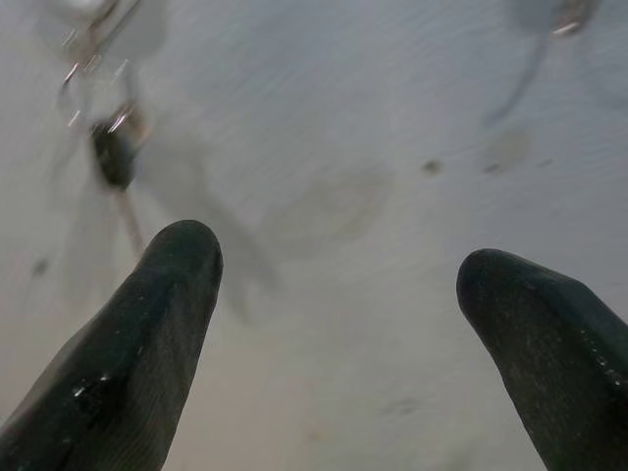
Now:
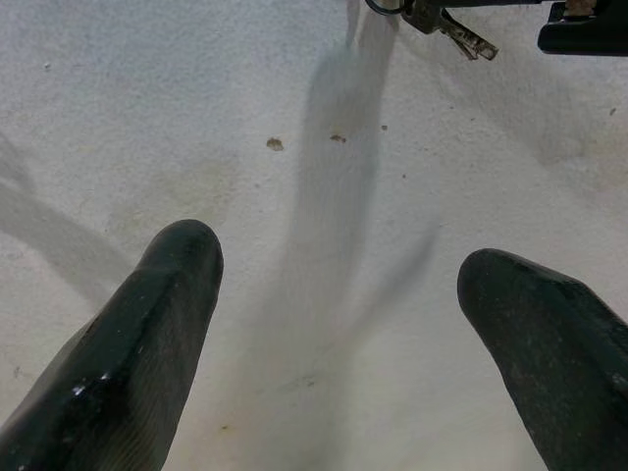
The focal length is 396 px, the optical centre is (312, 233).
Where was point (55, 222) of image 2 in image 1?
[218, 214]
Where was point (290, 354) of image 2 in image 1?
[396, 376]
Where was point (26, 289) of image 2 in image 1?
hidden
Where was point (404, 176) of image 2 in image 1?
[554, 214]
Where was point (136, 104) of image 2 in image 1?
[316, 115]
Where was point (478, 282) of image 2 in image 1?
on the gripper
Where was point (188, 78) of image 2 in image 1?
[368, 96]
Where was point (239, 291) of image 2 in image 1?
[364, 305]
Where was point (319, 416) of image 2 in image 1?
[408, 445]
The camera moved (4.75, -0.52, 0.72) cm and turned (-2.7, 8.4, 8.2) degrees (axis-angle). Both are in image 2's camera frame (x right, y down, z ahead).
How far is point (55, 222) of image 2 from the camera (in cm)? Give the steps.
Match in image 1: (218, 214)
Lens distortion: small
Corrected for the turn = (218, 214) rotated by (2.7, -8.4, -8.2) degrees = (151, 213)
Parallax in x = 151 − 55 = 96 px
Pixels from centre = 151 − 312 = -161 px
Depth = (focal length × move right − pixels from centre × move ahead) / parallax = (396 × 4.75 − (-161) × 0.72) / 96 = (1881 − (-115.92)) / 96 = 1996.92 / 96 = 20.8 cm
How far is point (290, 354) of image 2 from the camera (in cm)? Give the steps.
Match in image 1: (396, 376)
Lens distortion: small
Corrected for the turn = (396, 376) rotated by (2.7, -8.4, -8.2) degrees = (353, 343)
Parallax in x = 353 − 290 = 63 px
Pixels from centre = 353 − 312 = 41 px
Depth = (focal length × move right − pixels from centre × move ahead) / parallax = (396 × 4.75 − 41 × 0.72) / 63 = (1881 − 29.52) / 63 = 1851.48 / 63 = 29.4 cm
